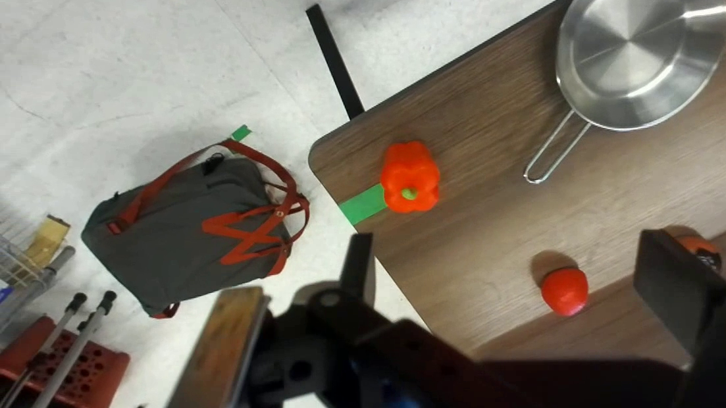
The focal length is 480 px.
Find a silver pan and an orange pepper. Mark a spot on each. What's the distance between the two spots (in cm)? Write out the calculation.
Silver pan: pixel (635, 46), depth ≈ 38.8 cm
Orange pepper: pixel (409, 176), depth ≈ 36.0 cm
Offset in the image plane ≈ 20.9 cm
Depth offset = 38.8 - 36.0 = 2.8 cm
Total distance = √(offset in the image plane² + depth offset²) = √(20.9² + 2.8²) = 21.1 cm
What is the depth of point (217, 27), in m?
0.976
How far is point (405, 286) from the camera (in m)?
0.479
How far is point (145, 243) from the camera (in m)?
0.986
